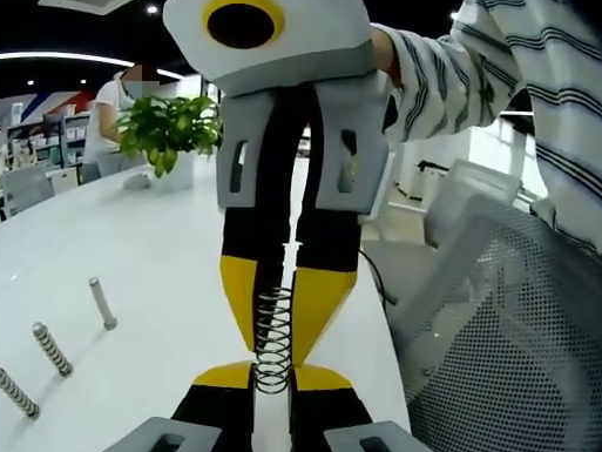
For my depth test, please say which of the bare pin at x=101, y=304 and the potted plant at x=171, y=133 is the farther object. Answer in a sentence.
That's the potted plant.
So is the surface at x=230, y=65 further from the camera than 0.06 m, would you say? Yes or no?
yes
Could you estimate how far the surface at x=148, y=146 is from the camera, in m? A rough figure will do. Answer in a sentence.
Its depth is about 0.57 m.
